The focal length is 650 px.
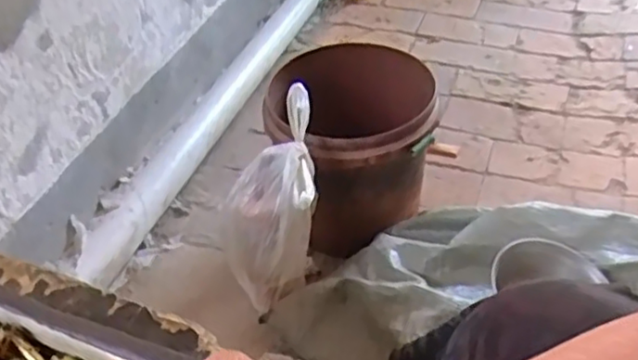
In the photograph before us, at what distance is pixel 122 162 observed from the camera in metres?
1.073

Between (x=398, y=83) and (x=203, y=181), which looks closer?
(x=398, y=83)

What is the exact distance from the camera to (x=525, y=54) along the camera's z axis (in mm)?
1463

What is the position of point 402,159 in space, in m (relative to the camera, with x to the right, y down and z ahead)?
(0.116, -0.029, 0.900)

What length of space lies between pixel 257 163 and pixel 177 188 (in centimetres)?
29.6

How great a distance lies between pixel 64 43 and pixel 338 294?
19.70 inches

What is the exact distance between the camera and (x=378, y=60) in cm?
100.1

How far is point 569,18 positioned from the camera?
1.586 meters

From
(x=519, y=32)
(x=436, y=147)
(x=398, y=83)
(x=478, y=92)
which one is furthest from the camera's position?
(x=519, y=32)

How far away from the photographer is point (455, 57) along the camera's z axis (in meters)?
1.437

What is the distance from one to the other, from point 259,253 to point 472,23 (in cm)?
92.1

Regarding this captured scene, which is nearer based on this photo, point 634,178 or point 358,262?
point 358,262

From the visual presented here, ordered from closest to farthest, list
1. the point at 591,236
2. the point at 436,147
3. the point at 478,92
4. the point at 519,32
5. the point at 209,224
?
the point at 591,236, the point at 209,224, the point at 436,147, the point at 478,92, the point at 519,32

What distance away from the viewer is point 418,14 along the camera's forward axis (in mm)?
1555

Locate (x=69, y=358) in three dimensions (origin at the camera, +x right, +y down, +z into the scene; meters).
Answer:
(-0.167, 0.119, 0.436)

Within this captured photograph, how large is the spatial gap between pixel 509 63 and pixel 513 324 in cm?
113.1

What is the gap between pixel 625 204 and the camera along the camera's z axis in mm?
1088

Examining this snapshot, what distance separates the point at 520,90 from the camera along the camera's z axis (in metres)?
1.351

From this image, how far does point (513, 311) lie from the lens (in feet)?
1.322

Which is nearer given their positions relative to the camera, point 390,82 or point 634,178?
point 390,82

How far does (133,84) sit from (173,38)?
121 mm

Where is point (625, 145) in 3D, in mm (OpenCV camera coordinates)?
(569, -65, 1211)

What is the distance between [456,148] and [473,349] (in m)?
0.854
